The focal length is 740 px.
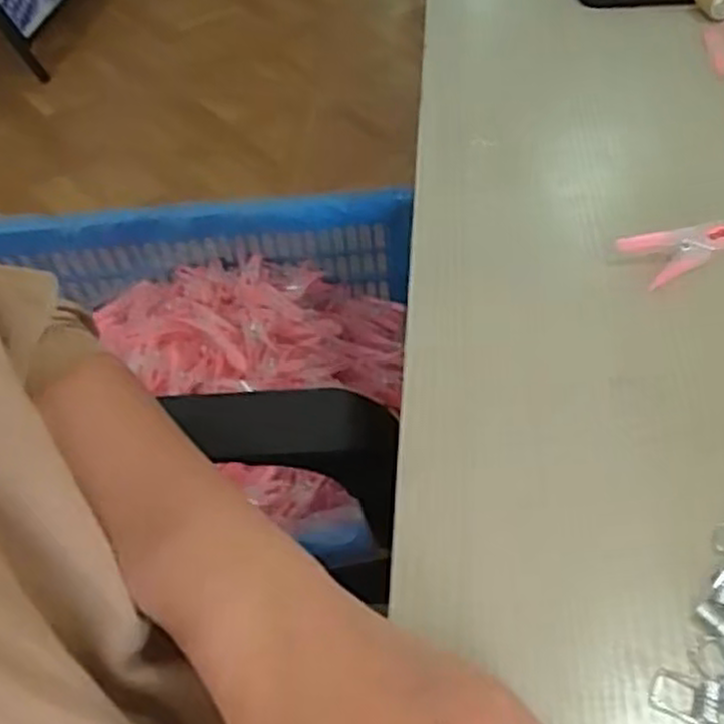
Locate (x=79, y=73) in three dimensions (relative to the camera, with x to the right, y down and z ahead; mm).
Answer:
(-601, -635, 1685)

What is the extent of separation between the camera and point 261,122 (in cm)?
160.3

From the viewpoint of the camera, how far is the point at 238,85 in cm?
166.2

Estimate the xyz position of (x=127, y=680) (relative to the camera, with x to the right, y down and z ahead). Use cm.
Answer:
(-7.7, 10.7, 29.9)

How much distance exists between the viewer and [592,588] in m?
0.30

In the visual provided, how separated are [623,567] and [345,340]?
25.51 inches

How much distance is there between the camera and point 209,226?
95.1 cm

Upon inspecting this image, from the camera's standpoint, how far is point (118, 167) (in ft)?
5.36

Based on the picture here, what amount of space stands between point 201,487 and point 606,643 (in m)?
0.17

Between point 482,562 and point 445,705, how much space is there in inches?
3.53

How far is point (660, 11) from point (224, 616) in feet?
1.88

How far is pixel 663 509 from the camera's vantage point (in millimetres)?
317

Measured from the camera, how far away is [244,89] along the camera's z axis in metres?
1.66

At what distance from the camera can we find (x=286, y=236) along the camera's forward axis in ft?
3.16

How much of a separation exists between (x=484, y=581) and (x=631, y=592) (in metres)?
0.06

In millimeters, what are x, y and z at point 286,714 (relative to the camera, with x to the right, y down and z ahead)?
(-19, 102, 247)

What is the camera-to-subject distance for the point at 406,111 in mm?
1547

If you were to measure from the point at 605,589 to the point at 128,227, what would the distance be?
0.80m
